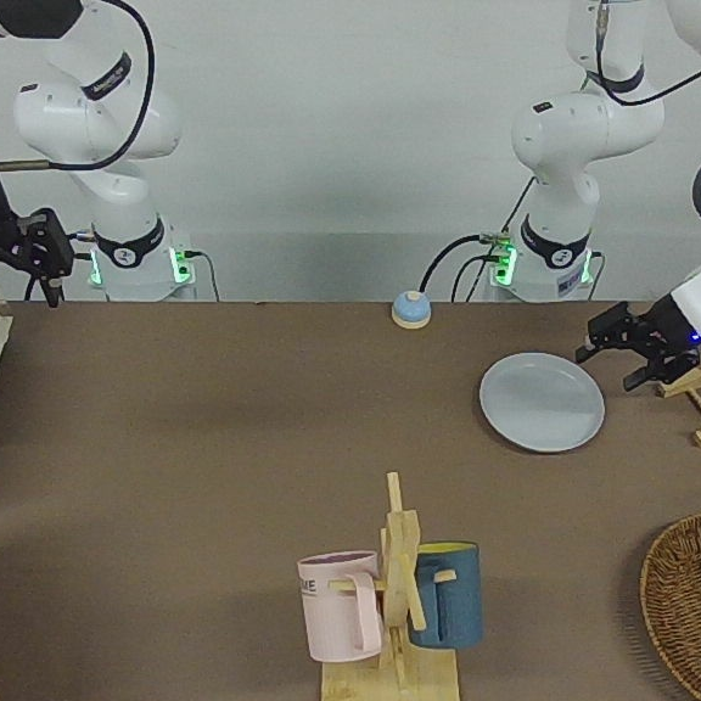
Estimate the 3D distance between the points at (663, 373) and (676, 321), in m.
0.13
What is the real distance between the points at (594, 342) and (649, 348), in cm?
7.0
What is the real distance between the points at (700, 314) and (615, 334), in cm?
14.3
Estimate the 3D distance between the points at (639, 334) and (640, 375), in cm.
9.7
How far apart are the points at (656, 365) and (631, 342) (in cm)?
6.0
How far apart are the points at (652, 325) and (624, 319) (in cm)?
4.0
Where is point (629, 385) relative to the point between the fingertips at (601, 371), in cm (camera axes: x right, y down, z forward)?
4.1, 1.8, 0.7
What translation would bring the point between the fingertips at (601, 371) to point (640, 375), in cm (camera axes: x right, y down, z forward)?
5.3, 0.5, -0.4
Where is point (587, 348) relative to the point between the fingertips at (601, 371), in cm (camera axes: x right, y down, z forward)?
-3.4, -2.7, -4.4
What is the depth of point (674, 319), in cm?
90.8
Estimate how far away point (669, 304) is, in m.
0.91
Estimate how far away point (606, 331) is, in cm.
95.0
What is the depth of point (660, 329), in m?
0.92
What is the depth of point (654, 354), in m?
0.98
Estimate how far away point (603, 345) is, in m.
0.97
